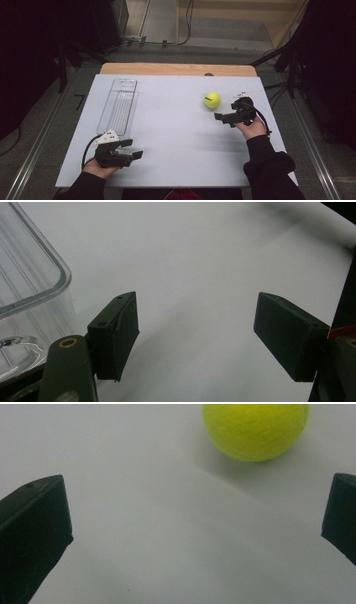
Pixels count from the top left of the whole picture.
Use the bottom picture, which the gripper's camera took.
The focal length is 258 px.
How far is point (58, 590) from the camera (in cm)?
17.6
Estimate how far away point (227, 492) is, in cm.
18.3
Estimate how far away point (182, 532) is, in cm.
17.7
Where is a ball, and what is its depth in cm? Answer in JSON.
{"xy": [256, 405], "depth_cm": 13.7}
